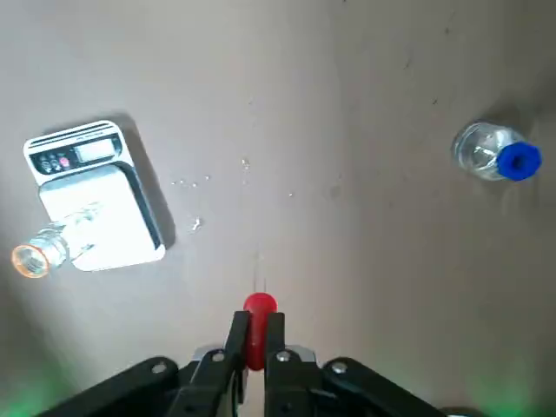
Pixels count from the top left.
- i need the depth for the surface at <102, 266>
- 19.8 in
- How much farther from the camera is the surface at <223, 217> than the thin red-topped dropper seen at <258, 307>?
- 12.9 in
- Distance of the surface at <486, 124> from the lens?
- 15.1 in
- the surface at <274, 324> or the surface at <70, 175> nearer to camera
- the surface at <274, 324>
- What's the camera's distance to the surface at <88, 218>?
- 18.2 in
